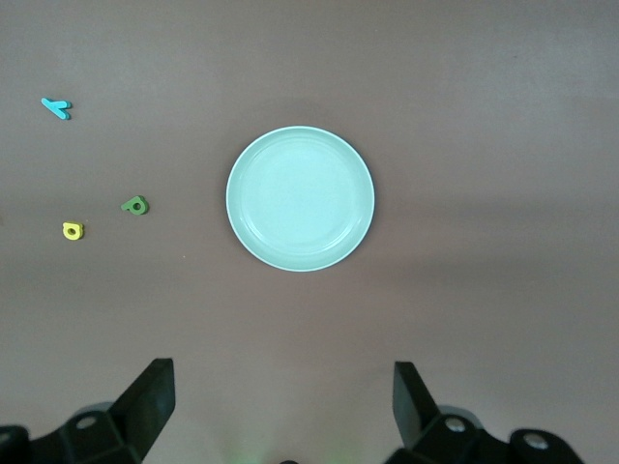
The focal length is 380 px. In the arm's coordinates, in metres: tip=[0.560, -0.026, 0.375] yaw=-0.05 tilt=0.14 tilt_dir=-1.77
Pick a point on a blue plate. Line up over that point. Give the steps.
Blue plate: at (300, 193)
Spot straight below the gripper: (306, 209)
Offset right in the image ≈ -0.008 m
Offset up in the image ≈ 0.023 m
Image right, in the arm's axes = (cos(yaw), sin(yaw)) = (cos(-0.05), sin(-0.05)) = (0.999, -0.050)
Image up, in the arm's axes = (-sin(yaw), cos(yaw)) = (0.050, 0.999)
Move = offset right × image right + offset up × image up = -0.008 × (0.999, -0.050) + 0.023 × (0.050, 0.999) = (-0.007, 0.023) m
Goal = tip + move = (0.560, -0.026) + (-0.007, 0.023) = (0.553, -0.003) m
Distance to move = √((-0.007)² + 0.023²) = 0.024 m
Already lined up (within 0.02 m)? 0.024 ≥ 0.02, so no
